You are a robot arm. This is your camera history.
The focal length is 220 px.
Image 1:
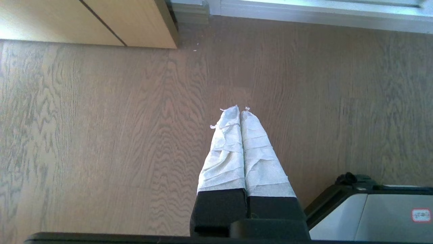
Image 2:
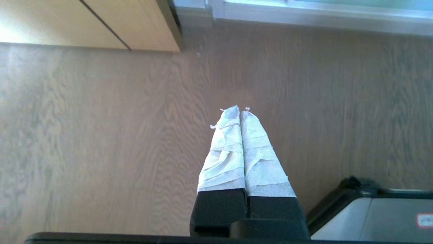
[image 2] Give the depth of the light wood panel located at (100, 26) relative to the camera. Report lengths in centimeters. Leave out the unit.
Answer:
56.2
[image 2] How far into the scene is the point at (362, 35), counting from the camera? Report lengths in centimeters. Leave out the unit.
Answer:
68.9
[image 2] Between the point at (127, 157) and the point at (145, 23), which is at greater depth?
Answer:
point at (127, 157)
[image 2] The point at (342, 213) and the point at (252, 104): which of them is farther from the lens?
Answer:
point at (252, 104)
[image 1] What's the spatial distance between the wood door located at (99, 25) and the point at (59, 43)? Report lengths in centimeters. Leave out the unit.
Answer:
23.9
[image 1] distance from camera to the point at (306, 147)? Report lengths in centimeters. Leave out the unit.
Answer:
67.1
